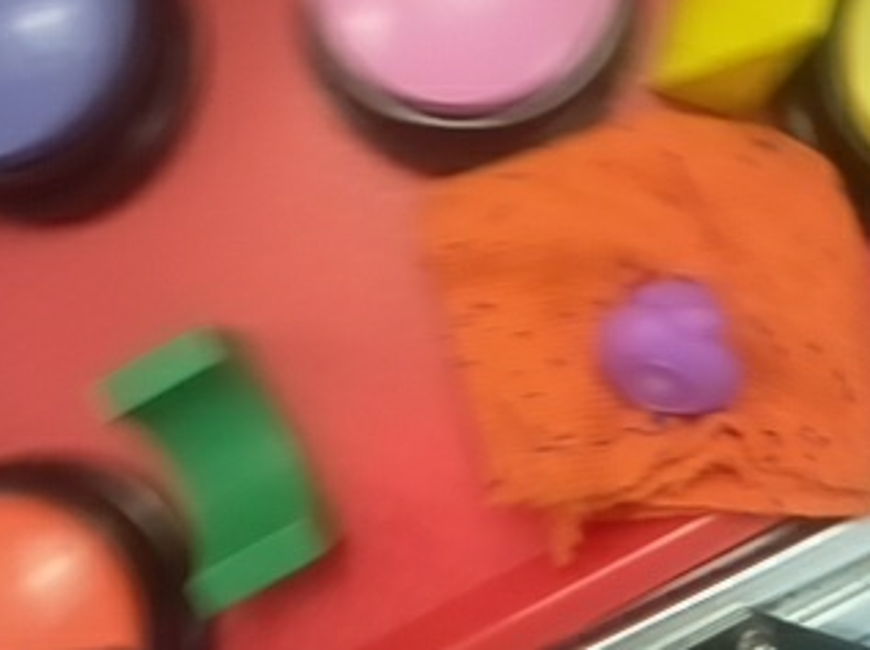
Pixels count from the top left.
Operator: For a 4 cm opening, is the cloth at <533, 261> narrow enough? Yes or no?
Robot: No
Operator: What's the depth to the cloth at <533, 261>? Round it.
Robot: 21 cm
